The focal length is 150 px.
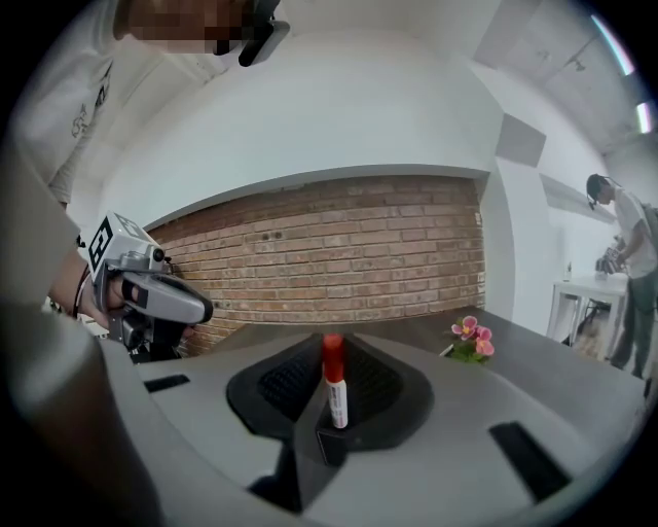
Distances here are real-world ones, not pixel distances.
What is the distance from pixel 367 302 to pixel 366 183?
0.561 m

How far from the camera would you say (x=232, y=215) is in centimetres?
77.3

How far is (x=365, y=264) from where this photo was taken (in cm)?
69.8

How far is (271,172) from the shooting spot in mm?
597

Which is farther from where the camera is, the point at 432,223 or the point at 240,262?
the point at 240,262

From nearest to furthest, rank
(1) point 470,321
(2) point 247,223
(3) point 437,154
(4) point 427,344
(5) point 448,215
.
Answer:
(1) point 470,321
(4) point 427,344
(3) point 437,154
(5) point 448,215
(2) point 247,223

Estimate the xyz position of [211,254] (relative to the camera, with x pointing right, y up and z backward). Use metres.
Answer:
(-0.730, 0.025, -0.795)

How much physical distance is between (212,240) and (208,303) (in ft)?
2.979

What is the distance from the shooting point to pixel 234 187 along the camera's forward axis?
0.618 metres

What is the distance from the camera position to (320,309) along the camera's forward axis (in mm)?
724

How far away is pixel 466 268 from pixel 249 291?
114.1 centimetres

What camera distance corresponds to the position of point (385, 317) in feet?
2.263

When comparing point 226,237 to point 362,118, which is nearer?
point 362,118

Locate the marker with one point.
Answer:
[334, 383]

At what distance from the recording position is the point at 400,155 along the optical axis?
540mm

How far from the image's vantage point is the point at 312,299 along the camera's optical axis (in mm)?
728

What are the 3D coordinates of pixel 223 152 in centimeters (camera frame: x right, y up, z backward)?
(-57.9, 56.4, -62.8)

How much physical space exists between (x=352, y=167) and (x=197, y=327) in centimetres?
134.1
